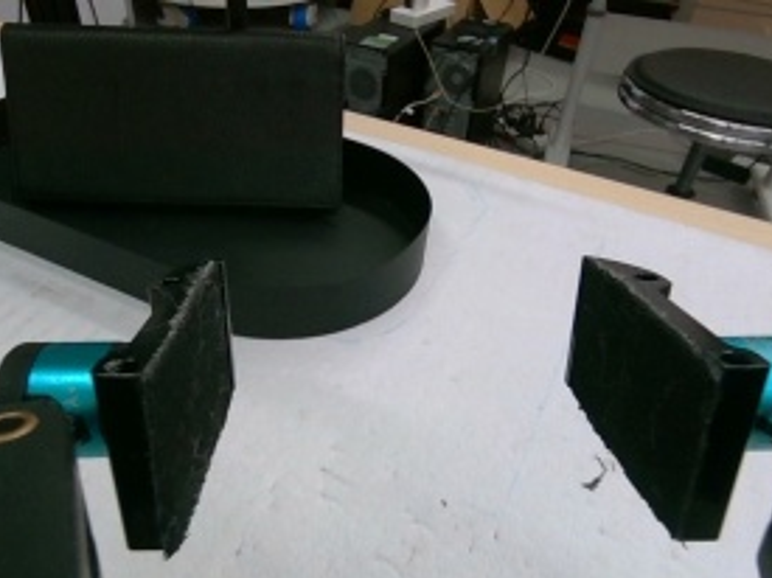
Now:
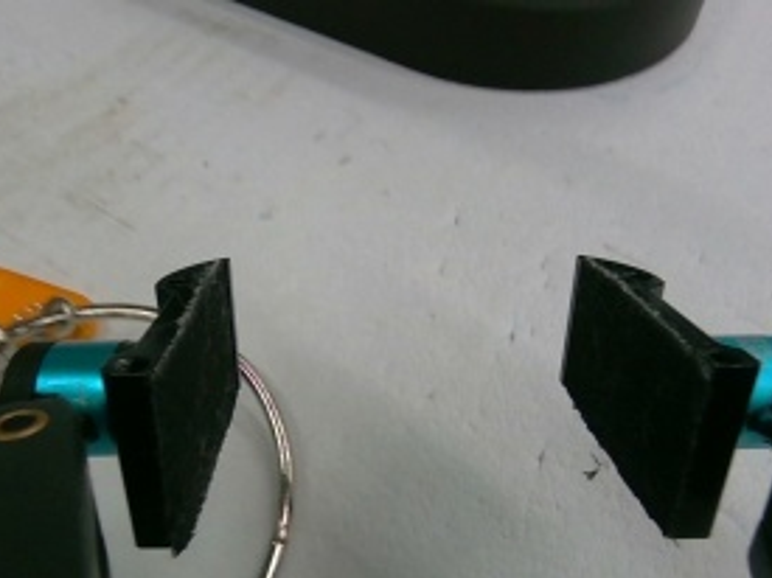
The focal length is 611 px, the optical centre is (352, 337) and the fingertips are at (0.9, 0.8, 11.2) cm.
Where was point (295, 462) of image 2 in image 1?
out of view
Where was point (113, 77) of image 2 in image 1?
out of view
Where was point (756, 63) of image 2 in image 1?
[458, 308]
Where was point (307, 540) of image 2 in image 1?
out of view
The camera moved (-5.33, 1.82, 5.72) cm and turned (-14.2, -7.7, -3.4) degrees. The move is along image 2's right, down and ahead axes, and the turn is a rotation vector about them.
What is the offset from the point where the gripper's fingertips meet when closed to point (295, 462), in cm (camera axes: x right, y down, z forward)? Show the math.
Same point in image 1: out of view, so can't triangulate
Estimated depth ≈ 13.9 cm
Right of the camera = (x - centre x) · depth / focal length = (295 - 352) · 13.9 / 611 = -1.3 cm
Down from the camera = (y - centre y) · depth / focal length = (462 - 337) · 13.9 / 611 = 2.8 cm
From the fingertips = (right, down, depth) - fingertips = (-1.3, 2.8, 13.9) - (0.9, 0.8, 11.2) = (-2.2, 2.0, 2.7) cm
Between the fingers? no
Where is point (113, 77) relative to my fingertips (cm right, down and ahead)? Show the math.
Same point in image 1: out of view, so can't triangulate
Estimated depth ≈ 22.3 cm
Right of the camera = (x - centre x) · depth / focal length = (113 - 352) · 22.3 / 611 = -8.7 cm
Down from the camera = (y - centre y) · depth / focal length = (77 - 337) · 22.3 / 611 = -9.5 cm
From the fingertips = (right, down, depth) - fingertips = (-8.7, -9.5, 22.3) - (0.9, 0.8, 11.2) = (-9.6, -10.3, 11.1) cm
Between the fingers? no
